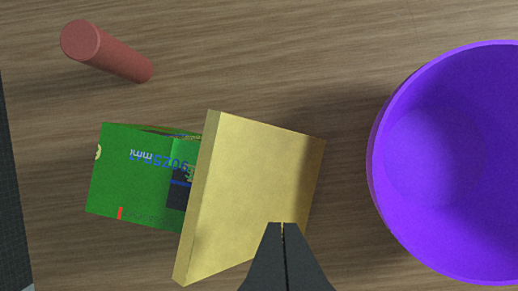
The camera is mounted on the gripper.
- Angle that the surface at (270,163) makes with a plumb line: 34°
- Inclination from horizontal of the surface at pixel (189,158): 0°
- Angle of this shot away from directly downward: 3°
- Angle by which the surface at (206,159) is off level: 32°
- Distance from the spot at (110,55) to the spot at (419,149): 10.1 inches
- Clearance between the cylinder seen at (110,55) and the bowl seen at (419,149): 7.2 inches
